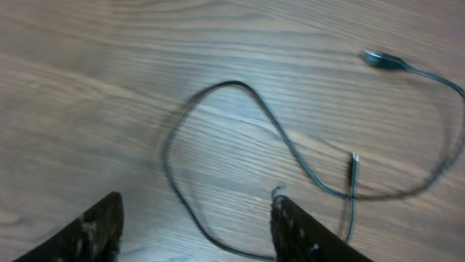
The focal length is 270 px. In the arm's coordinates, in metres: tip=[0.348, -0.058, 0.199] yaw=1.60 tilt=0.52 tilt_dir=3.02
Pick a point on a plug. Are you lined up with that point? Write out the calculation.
Plug: at (381, 60)
Spot straight below the gripper: (184, 152)
Offset right in the picture ~ 0.227 m
Offset up in the picture ~ 0.106 m
Picture right, in the arm's axes = (cos(yaw), sin(yaw)) = (cos(1.60), sin(1.60)) = (-0.029, 1.000)
Picture up, in the arm's axes = (-sin(yaw), cos(yaw)) = (-1.000, -0.029)
Move = offset right * picture right + offset up * picture up = 0.227 * (-0.029, 1.000) + 0.106 * (-1.000, -0.029) = (-0.113, 0.224) m
Goal = tip + move = (0.348, -0.058) + (-0.113, 0.224) = (0.235, 0.166) m
Length of the move = sqrt((-0.113)**2 + 0.224**2) = 0.251 m
Lined up (within 0.02 m)? 0.251 >= 0.02, so no
